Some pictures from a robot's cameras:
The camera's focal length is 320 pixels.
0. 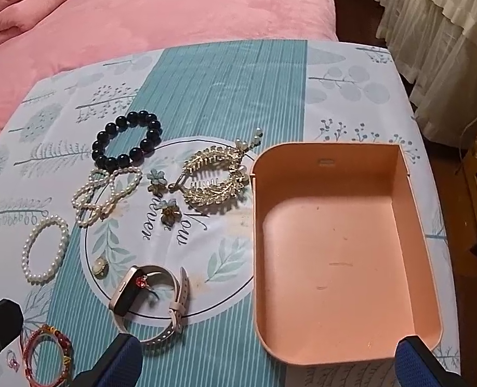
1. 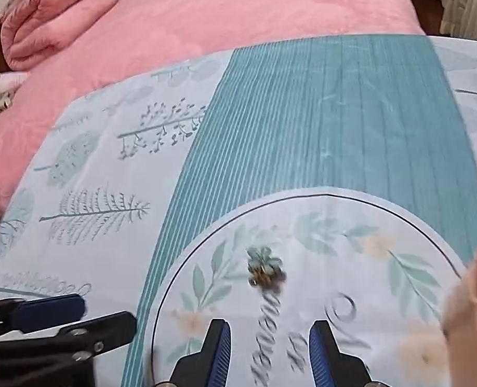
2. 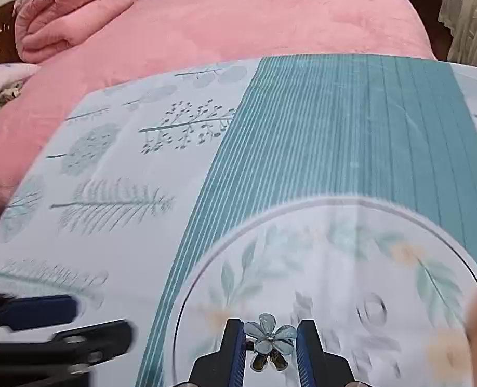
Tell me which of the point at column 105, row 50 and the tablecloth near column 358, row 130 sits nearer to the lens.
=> Closer: the tablecloth near column 358, row 130
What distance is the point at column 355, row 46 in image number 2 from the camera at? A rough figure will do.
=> Close to 65 cm.
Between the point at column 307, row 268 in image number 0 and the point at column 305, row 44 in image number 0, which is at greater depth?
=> The farther one is the point at column 305, row 44 in image number 0.
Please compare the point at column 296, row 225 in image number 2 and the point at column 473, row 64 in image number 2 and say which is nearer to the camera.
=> The nearer one is the point at column 296, row 225 in image number 2.
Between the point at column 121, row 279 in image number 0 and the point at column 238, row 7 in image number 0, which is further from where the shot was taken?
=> Probably the point at column 238, row 7 in image number 0.
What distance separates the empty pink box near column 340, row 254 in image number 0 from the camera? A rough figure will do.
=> I'd say 26 cm.
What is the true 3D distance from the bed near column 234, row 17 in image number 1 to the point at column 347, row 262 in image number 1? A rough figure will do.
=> I get 85 cm.
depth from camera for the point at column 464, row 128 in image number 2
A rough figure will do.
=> The point at column 464, row 128 in image number 2 sits about 24 cm away.
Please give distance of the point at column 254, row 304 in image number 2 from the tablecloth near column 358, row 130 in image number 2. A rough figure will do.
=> 18 cm or so.
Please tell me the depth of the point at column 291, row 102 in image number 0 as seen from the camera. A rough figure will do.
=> Close to 39 cm.
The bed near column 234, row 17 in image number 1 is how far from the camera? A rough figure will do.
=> 82 cm.
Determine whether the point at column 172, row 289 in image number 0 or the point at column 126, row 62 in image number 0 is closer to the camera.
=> Going with the point at column 172, row 289 in image number 0.
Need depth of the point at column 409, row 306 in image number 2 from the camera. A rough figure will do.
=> That's 16 cm.
